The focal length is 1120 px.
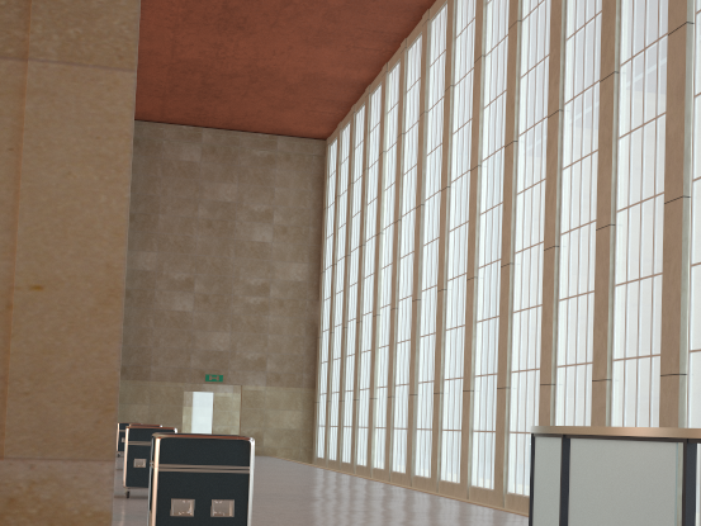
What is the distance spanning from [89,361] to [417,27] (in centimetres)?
3971

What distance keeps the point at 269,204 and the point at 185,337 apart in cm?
849

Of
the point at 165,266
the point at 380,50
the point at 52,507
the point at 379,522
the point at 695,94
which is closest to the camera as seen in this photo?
the point at 52,507

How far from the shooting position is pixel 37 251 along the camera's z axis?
5918 mm

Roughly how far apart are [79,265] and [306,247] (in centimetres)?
5557

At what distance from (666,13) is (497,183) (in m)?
10.6

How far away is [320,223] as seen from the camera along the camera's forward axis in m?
61.8

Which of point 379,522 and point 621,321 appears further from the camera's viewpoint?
point 621,321

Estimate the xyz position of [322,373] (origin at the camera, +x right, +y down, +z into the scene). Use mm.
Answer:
(-1474, 5868, 59537)

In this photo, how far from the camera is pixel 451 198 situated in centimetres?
3816

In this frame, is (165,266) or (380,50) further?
(165,266)

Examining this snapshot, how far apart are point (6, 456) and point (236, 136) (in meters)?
56.2

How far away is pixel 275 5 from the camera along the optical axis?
43.2 meters

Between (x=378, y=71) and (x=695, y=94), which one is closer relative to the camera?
(x=695, y=94)

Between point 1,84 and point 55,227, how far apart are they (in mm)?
791

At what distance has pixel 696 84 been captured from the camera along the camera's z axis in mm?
22033

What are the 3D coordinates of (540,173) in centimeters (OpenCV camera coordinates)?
(509, -240, 2999)

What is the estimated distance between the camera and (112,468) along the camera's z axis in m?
5.84

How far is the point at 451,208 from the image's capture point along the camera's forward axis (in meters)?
38.1

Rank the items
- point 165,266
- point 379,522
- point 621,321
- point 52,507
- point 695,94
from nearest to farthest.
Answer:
1. point 52,507
2. point 379,522
3. point 695,94
4. point 621,321
5. point 165,266

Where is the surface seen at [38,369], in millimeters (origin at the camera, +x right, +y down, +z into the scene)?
(-1595, 550, 5839)

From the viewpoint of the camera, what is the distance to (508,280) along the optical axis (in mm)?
31431

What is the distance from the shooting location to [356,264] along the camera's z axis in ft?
173
